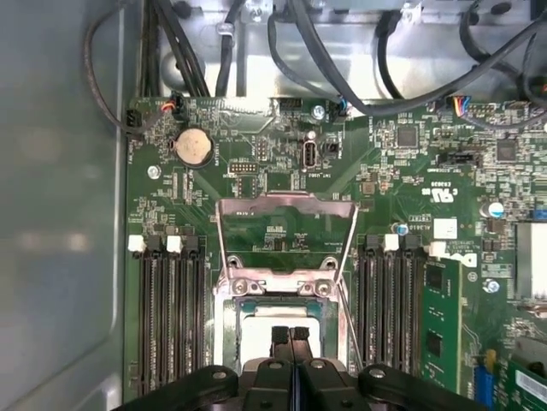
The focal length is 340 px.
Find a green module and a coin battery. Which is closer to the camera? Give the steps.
Green module: pixel (441, 316), depth ≈ 17.0 cm
Coin battery: pixel (194, 147), depth ≈ 19.0 cm
Comparison: 17.0 < 19.0
Closer: green module
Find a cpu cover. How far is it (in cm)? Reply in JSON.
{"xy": [287, 201], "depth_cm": 19.2}
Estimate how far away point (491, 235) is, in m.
0.194
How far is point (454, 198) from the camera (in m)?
0.194
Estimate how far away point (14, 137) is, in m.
0.114
